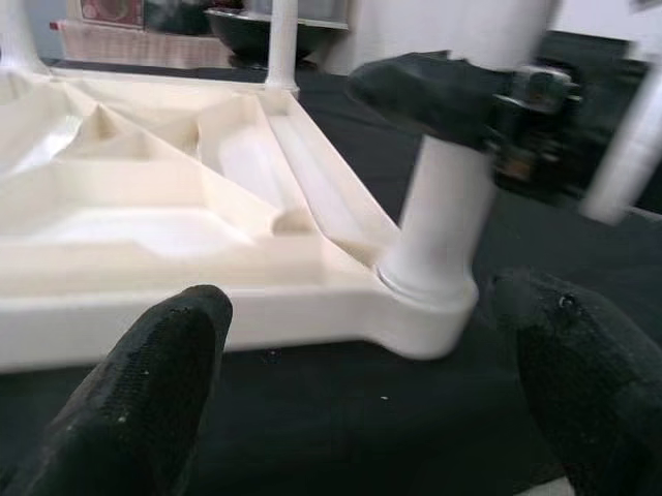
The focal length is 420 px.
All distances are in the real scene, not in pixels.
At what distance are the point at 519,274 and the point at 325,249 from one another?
0.380 ft

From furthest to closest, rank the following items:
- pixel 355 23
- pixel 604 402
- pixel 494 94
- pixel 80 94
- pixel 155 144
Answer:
1. pixel 355 23
2. pixel 80 94
3. pixel 155 144
4. pixel 494 94
5. pixel 604 402

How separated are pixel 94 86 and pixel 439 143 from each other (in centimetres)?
39.0

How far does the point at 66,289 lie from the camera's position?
161 mm

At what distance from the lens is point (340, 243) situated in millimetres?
203

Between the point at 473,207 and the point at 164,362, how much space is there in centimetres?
12.5

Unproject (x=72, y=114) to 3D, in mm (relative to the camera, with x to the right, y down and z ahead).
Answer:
(-229, -119, 374)

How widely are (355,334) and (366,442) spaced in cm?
4.7

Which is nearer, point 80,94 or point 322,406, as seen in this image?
point 322,406

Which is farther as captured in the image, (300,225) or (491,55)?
(300,225)

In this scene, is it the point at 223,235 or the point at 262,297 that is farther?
the point at 223,235

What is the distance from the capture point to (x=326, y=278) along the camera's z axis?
19.9cm

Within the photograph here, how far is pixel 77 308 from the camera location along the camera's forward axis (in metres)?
0.149

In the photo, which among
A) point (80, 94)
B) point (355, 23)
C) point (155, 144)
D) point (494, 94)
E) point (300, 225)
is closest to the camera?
point (494, 94)

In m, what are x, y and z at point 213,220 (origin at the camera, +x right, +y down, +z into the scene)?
(-0.073, -0.017, 0.259)

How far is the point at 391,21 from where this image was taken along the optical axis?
0.825 m

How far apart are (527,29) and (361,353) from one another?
5.36 inches

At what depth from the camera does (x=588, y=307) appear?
0.240 feet

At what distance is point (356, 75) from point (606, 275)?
0.243 metres

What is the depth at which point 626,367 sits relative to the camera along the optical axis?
0.064m

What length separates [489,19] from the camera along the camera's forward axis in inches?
5.01

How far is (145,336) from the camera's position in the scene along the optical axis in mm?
72

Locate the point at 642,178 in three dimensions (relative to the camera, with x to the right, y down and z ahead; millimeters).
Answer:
(86, -20, 119)
